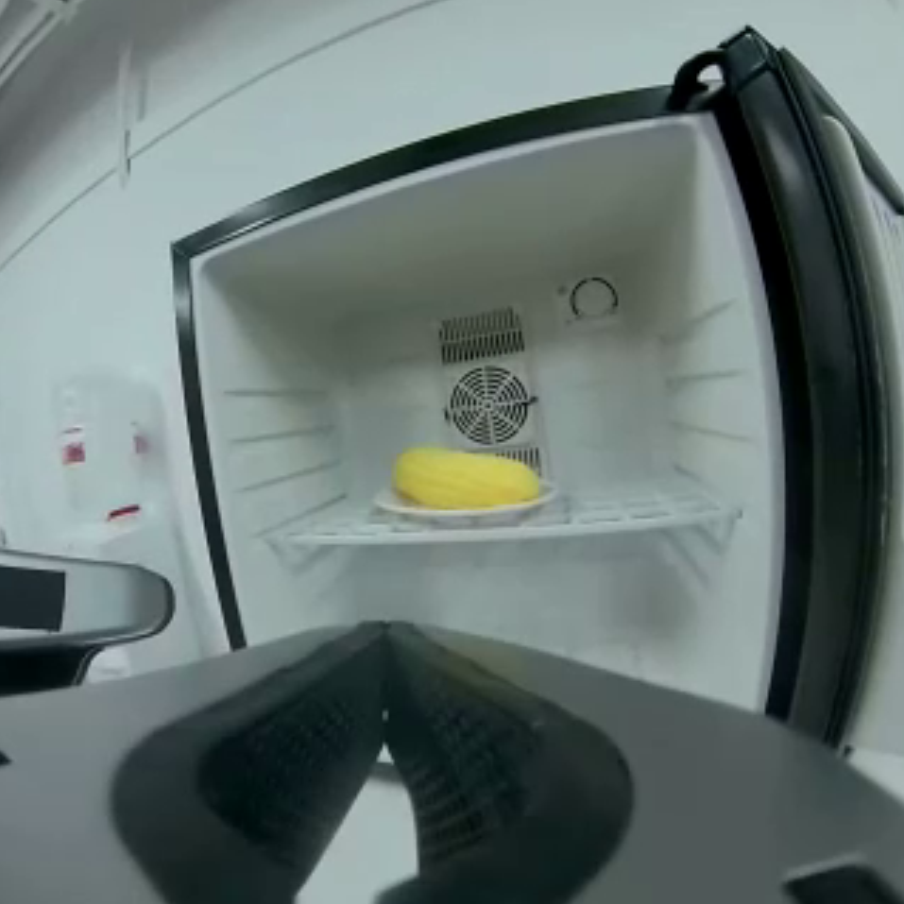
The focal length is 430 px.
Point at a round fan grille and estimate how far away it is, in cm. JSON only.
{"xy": [488, 406], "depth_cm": 44.4}
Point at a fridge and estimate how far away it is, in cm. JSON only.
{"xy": [664, 298], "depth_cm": 32.3}
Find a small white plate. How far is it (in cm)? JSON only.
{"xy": [520, 511], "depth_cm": 28.0}
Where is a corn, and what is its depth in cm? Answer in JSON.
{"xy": [432, 477], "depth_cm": 33.8}
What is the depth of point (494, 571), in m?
0.45
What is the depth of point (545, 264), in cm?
40.2
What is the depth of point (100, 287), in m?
1.37
